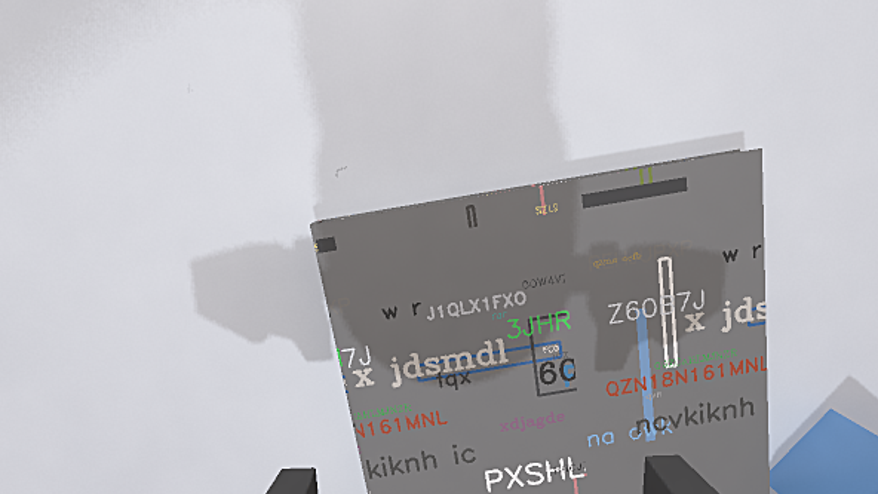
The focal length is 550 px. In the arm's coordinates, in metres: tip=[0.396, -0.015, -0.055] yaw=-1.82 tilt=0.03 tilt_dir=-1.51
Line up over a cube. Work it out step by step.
Cube: at (847, 481)
Going straight down, the gripper lands at: (463, 408)
Offset right in the image ≈ 0.120 m
Offset up in the image ≈ -0.026 m
Image right, in the arm's axes = (cos(yaw), sin(yaw)) = (cos(-1.82), sin(-1.82)) = (-0.247, -0.969)
Image up, in the arm's axes = (-sin(yaw), cos(yaw)) = (0.969, -0.247)
Move = offset right × image right + offset up × image up = 0.120 × (-0.247, -0.969) + (-0.026) × (0.969, -0.247) = (-0.055, -0.110) m
Target = tip + move = (0.396, -0.015) + (-0.055, -0.110) = (0.341, -0.125) m
Length of the move = √((-0.055)² + (-0.110)²) = 0.123 m
Lined up already (within 0.02 m)? 0.123 ≥ 0.02, so no
